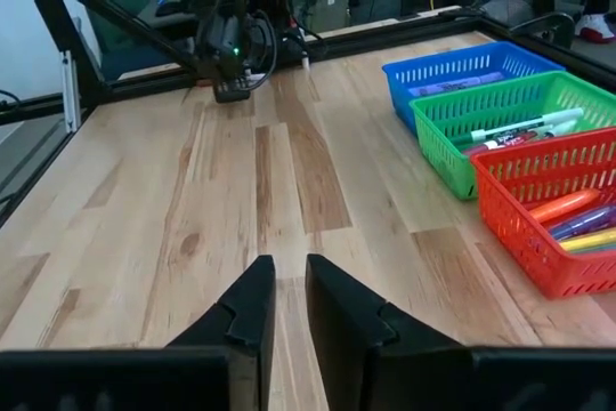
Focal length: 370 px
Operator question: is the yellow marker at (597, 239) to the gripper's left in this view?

No

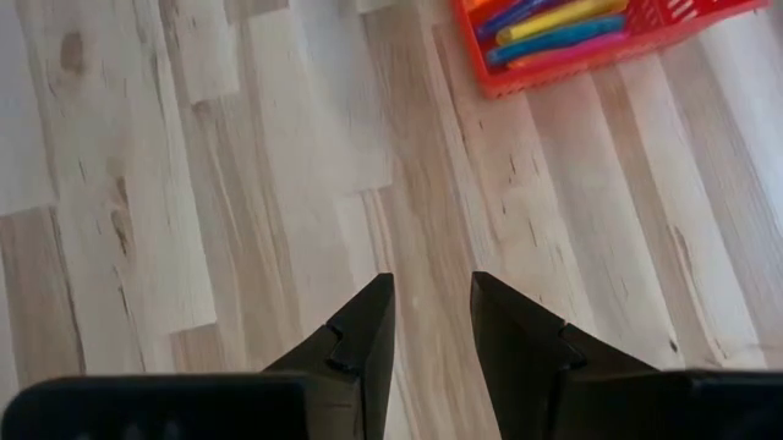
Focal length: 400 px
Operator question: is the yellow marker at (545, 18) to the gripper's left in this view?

No

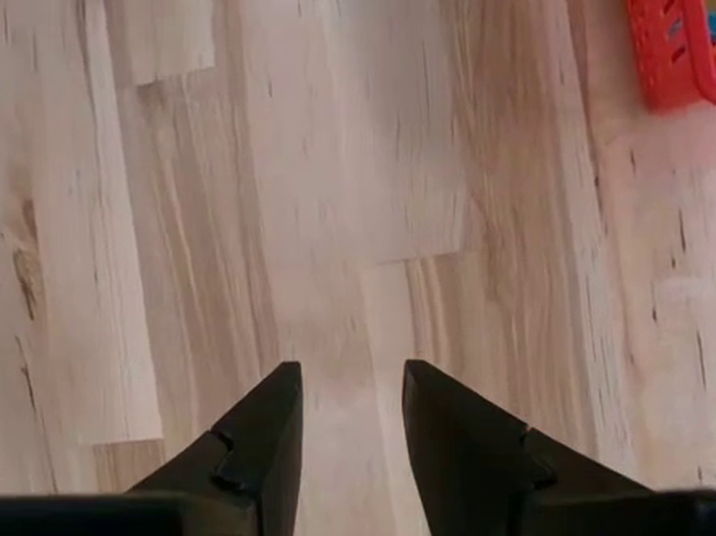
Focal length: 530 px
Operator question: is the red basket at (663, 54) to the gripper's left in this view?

No

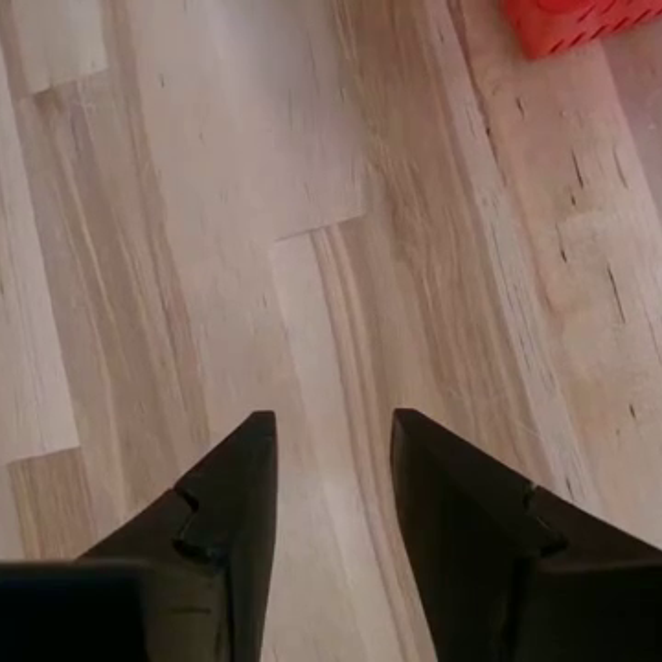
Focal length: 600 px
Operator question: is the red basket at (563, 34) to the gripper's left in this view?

No

